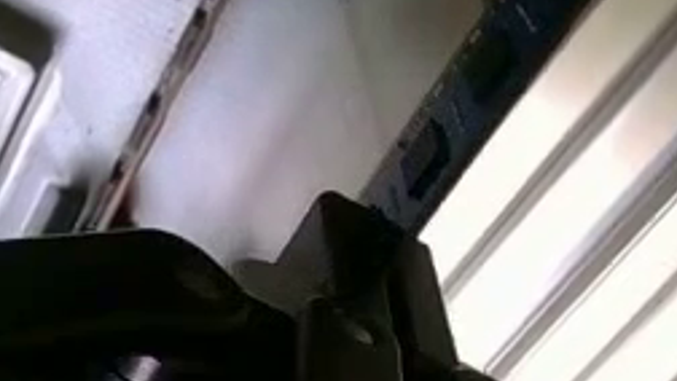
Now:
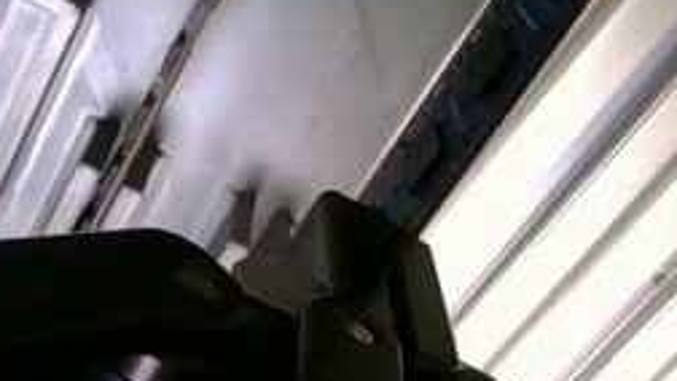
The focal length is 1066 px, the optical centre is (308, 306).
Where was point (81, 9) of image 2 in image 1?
[38, 67]
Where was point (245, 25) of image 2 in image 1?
[229, 81]
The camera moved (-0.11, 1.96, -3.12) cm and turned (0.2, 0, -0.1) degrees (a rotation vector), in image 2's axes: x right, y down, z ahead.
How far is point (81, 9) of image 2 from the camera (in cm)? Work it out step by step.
Match in image 1: (38, 67)
Lens distortion: small
Corrected for the turn = (38, 67) rotated by (-0.2, 0, 0.1) degrees = (39, 70)
Disparity in y = 70 - 9 = 61 px
Pixels from centre = 70 - 306 = -236 px
Depth = (focal length * move down - pixels from centre * move ahead) / disparity = (1066 * 1.96 - (-236) * (-3.12)) / 61 = (2089.36 - 736.32) / 61 = 1353.04 / 61 = 22.2 cm
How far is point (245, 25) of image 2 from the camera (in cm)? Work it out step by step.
Match in image 1: (229, 81)
Lens distortion: small
Corrected for the turn = (229, 81) rotated by (-0.2, 0, 0.1) degrees = (229, 85)
Disparity in y = 85 - 25 = 60 px
Pixels from centre = 85 - 306 = -221 px
Depth = (focal length * move down - pixels from centre * move ahead) / disparity = (1066 * 1.96 - (-221) * (-3.12)) / 60 = (2089.36 - 689.52) / 60 = 1399.84 / 60 = 23.3 cm
